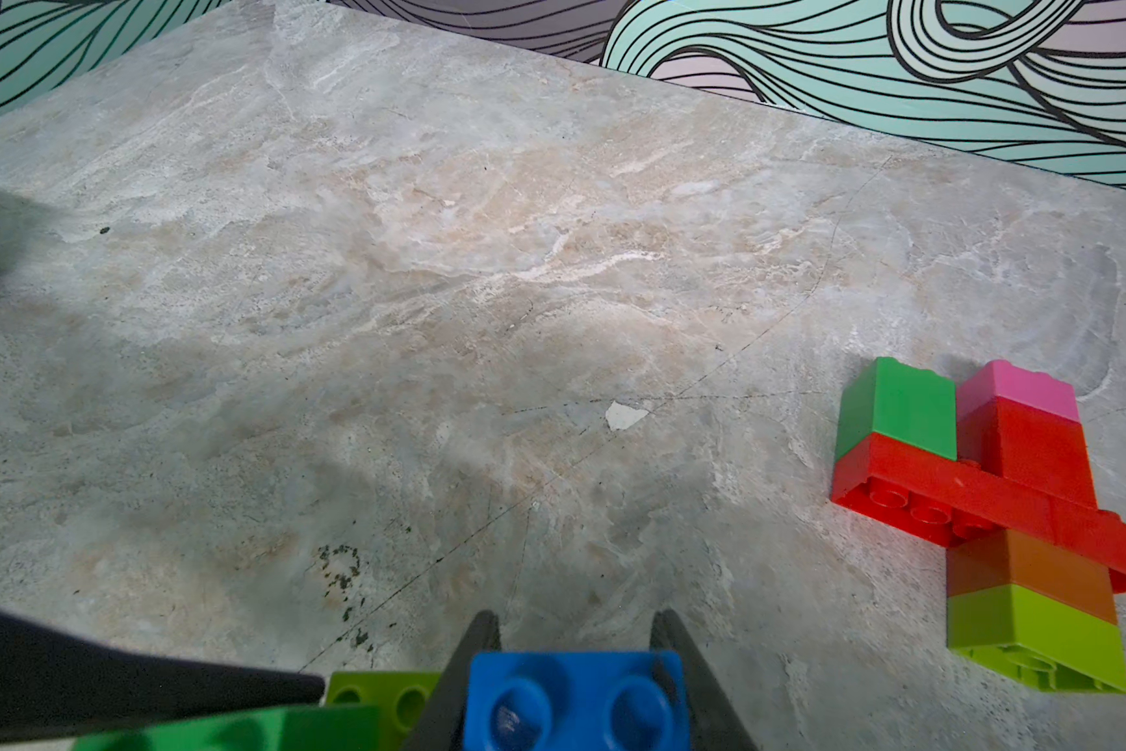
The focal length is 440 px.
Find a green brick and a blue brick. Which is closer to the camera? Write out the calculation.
Green brick: pixel (1037, 640), depth ≈ 14.6 cm
Blue brick: pixel (565, 713), depth ≈ 6.5 cm
Compare the depths: 6.5 < 14.6
Answer: blue brick
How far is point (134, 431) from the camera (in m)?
0.208
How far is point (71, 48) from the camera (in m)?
0.418
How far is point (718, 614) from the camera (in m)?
0.175
